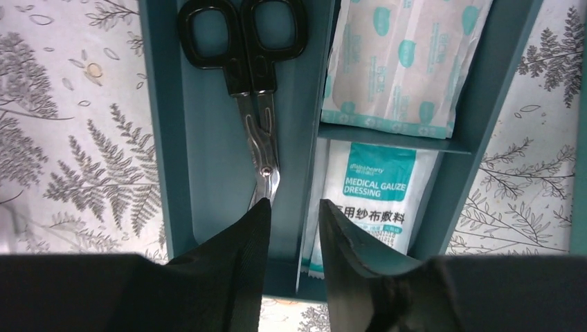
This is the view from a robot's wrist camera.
**Question:** how far ahead of the gripper tips is the medicine kit at <361, 104> along its axis
In metres, please. Digits only.
**Answer:** 0.040

**Question:** If I wanted my jaws lined up with the medicine kit at <361, 104>, how far would I slide sideways in metres? Digits only. Count left as positive.
**Answer:** -0.034

**Question:** Estimate the straight-line distance from the gripper tips to the medical gauze dressing at <378, 176>. In metres, please. Digits only.
**Answer:** 0.051

